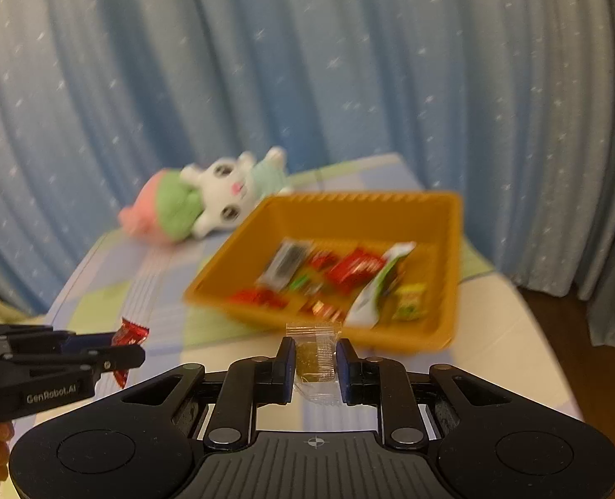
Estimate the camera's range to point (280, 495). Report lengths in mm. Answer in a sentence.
The depth of point (280, 495) is 39 mm.
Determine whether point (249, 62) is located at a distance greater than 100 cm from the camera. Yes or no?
No.
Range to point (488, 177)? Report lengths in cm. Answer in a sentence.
Point (488, 177) lies at roughly 72.7 cm from the camera.
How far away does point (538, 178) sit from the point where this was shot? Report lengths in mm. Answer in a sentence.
Looking through the camera, point (538, 178) is about 822 mm away.
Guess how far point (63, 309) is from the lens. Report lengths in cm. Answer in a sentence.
In this image, the depth of point (63, 309) is roughly 50.3 cm.
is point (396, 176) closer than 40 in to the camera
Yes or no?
Yes.
